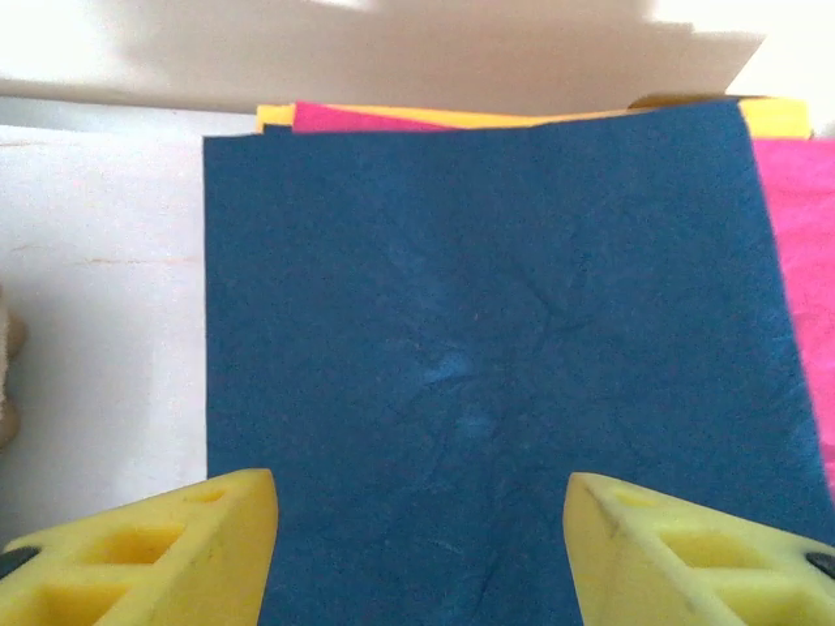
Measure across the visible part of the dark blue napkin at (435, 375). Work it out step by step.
True size ≈ 18.9 cm
Opposite edges: (208, 389), (799, 354)
Apparent size = √((799 − 208)² + (389 − 354)²) = 592 px
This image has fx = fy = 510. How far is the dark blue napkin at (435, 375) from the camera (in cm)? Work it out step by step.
Distance from the camera = focal length × true size ÷ apparent size = 510 × 18.9 ÷ 592 = 16.3 cm
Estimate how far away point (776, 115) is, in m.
0.19
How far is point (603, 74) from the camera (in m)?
0.24
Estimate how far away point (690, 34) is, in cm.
20.9
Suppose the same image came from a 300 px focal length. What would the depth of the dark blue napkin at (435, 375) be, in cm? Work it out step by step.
Distance from the camera = focal length × true size ÷ apparent size = 300 × 18.9 ÷ 592 = 9.6 cm
